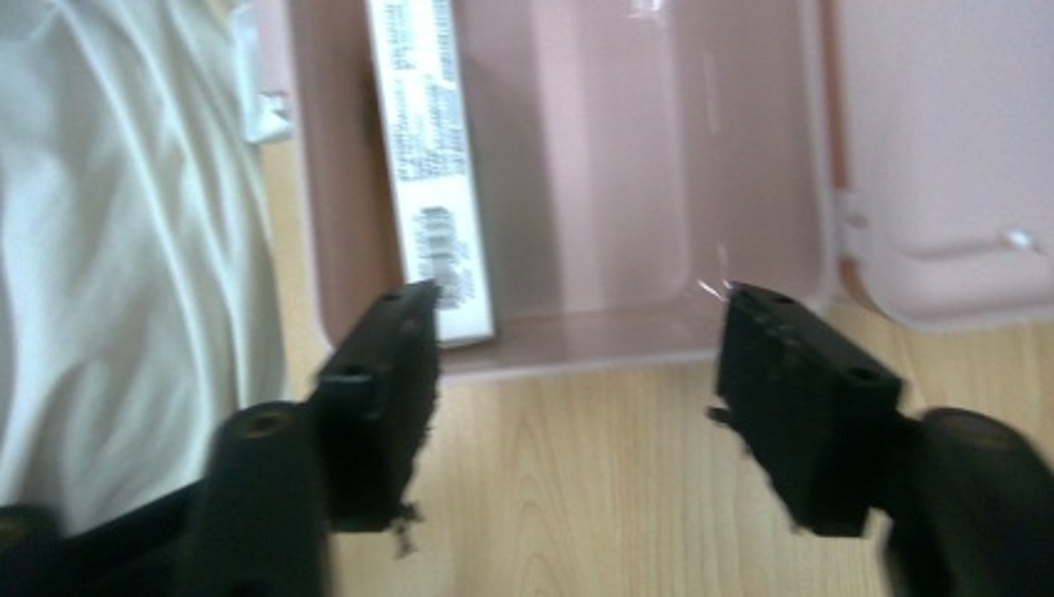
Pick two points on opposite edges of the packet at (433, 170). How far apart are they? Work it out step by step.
Real size ≈ 2.9 cm
Endpoints: (392, 176), (470, 165)
Size in pixels = √((470 - 392)² + (176 - 165)²) = 79 px
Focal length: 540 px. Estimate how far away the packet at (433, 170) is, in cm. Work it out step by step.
Depth = focal length · real size / size in pixels = 540 · 2.9 / 79 = 19.8 cm
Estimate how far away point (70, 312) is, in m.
0.25
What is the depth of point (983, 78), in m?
0.22
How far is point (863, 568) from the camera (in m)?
0.30
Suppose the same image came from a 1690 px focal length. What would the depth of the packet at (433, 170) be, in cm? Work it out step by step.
Depth = focal length · real size / size in pixels = 1690 · 2.9 / 79 = 62.0 cm
